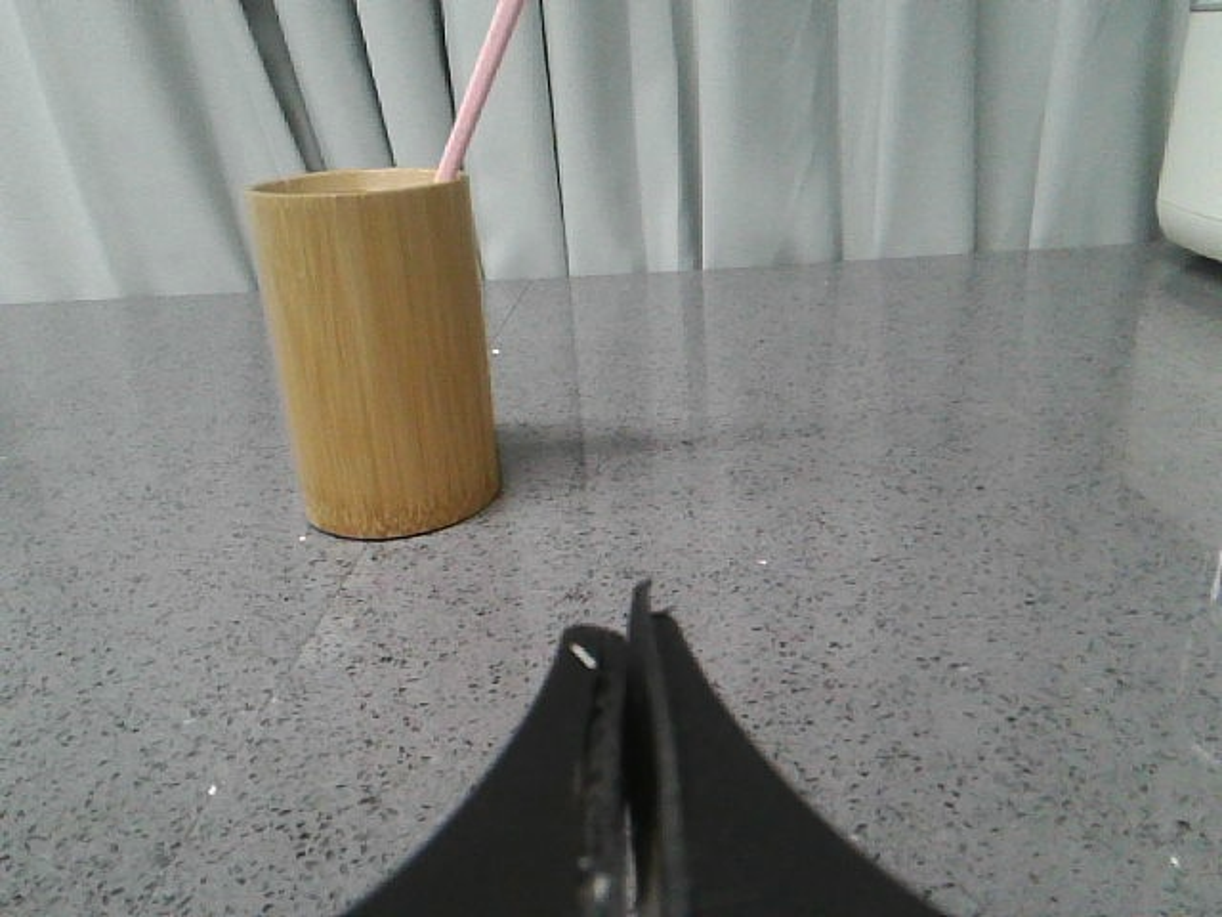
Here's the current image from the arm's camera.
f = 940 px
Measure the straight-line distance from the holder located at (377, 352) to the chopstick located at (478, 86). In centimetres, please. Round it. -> 10 centimetres.
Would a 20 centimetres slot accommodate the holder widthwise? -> Yep.
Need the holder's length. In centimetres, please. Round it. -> 15 centimetres.
